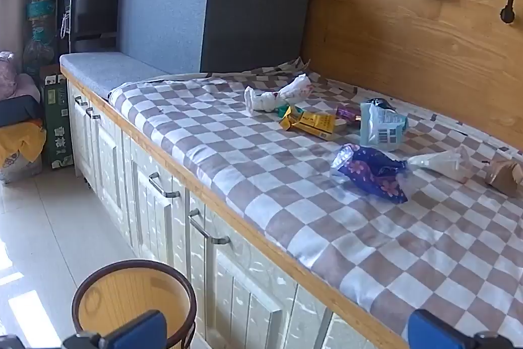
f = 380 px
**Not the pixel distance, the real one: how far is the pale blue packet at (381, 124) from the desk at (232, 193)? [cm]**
33.4 cm

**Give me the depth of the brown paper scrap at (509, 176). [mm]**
588 mm

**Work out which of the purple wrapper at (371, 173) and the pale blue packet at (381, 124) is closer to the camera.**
the purple wrapper

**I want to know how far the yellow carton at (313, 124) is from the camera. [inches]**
26.2 in

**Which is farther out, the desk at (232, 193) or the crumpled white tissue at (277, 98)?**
the crumpled white tissue

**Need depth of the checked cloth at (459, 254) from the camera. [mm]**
428 mm

